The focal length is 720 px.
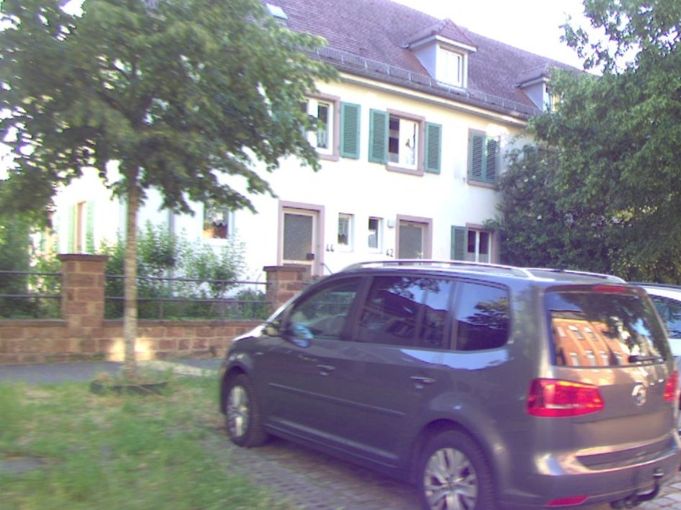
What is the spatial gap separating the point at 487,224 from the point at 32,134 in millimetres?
15433

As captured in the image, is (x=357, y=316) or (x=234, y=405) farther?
(x=234, y=405)

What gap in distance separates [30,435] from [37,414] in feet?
1.84

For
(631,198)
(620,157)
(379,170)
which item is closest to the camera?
(620,157)

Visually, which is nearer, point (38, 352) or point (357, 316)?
point (357, 316)

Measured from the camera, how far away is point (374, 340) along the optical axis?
5032 millimetres

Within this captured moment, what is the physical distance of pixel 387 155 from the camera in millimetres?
19193

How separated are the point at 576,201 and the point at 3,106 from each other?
49.0ft

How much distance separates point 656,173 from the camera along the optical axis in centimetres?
1378

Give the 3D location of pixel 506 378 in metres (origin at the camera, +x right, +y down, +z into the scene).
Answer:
(0.97, 0.69, 4.03)

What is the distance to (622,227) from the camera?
17190 mm

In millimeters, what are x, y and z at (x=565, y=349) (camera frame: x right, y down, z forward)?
(1264, 508, 3852)

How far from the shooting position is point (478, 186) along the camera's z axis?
827 inches

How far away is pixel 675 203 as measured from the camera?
15.3 metres

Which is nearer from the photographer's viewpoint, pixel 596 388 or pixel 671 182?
pixel 596 388

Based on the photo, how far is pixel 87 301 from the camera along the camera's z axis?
11.3 m

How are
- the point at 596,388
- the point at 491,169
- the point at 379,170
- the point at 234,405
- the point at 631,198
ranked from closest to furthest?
the point at 596,388, the point at 234,405, the point at 631,198, the point at 379,170, the point at 491,169

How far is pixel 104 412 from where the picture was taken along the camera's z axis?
700cm

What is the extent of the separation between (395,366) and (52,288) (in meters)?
8.29

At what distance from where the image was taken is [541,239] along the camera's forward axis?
18.4m

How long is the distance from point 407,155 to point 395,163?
2.50 feet

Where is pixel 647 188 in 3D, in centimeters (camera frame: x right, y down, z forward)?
(723, -154, 1619)

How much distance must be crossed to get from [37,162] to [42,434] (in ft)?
8.44
